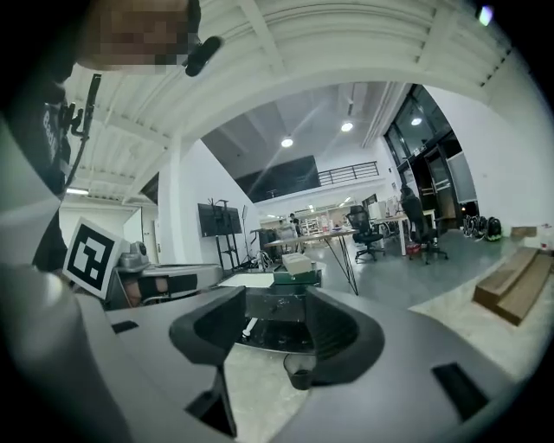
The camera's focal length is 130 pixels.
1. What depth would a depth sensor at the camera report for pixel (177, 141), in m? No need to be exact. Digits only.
1.3
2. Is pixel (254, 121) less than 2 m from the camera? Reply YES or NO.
NO
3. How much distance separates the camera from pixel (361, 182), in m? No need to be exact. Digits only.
5.6
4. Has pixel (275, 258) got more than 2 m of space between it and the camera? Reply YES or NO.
YES
